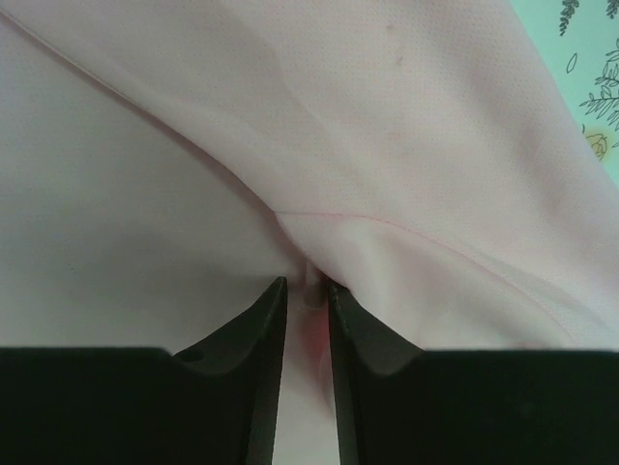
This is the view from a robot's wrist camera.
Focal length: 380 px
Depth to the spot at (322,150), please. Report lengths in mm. 131 mm
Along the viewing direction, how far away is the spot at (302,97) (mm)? 122 mm
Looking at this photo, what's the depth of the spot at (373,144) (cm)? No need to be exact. 13 cm
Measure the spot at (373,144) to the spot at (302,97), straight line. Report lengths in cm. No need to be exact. 3 cm
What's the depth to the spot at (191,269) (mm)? 141 mm
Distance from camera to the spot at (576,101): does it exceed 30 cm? No
